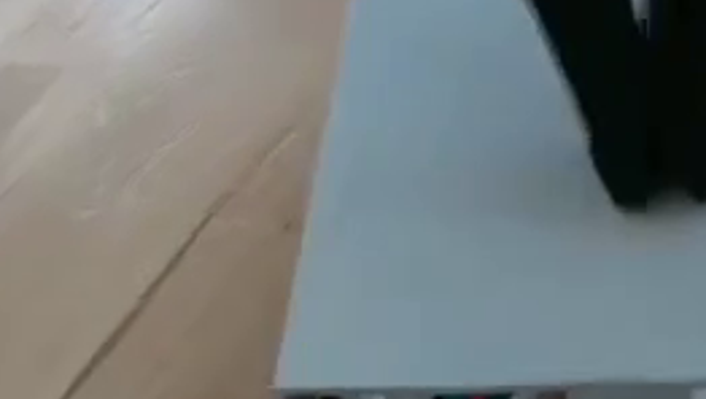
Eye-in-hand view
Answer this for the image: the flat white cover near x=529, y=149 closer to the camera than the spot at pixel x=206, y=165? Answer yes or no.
yes
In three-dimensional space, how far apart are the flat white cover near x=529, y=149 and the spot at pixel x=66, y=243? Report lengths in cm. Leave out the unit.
11.7
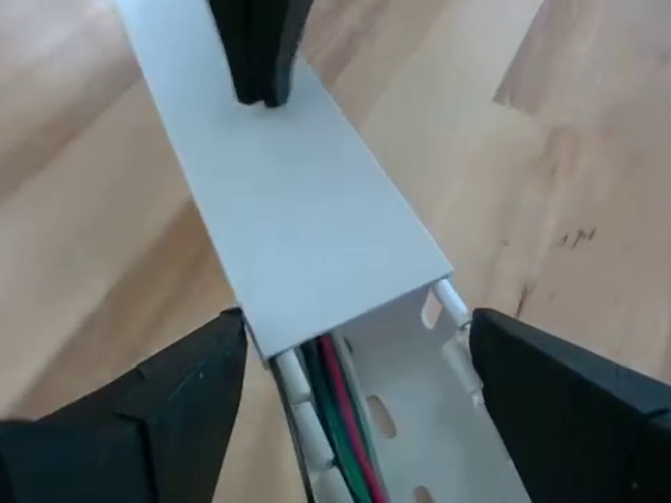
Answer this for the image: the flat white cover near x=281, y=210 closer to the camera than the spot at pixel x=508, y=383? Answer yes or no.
no
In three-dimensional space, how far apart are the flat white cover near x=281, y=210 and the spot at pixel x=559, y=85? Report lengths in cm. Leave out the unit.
15.4
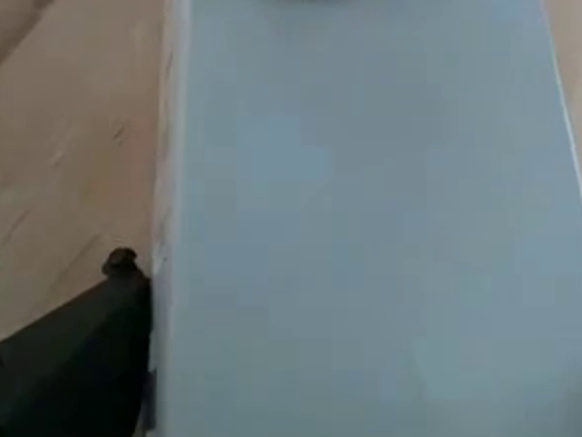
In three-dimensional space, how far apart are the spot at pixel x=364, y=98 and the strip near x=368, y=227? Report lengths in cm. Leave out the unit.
1.8
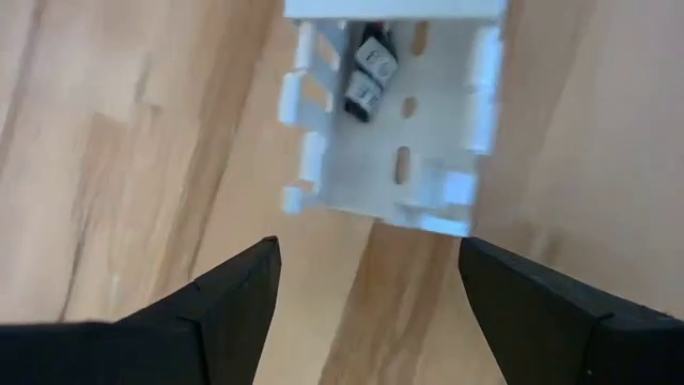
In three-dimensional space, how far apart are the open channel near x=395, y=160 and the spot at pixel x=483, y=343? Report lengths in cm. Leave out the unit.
7.1
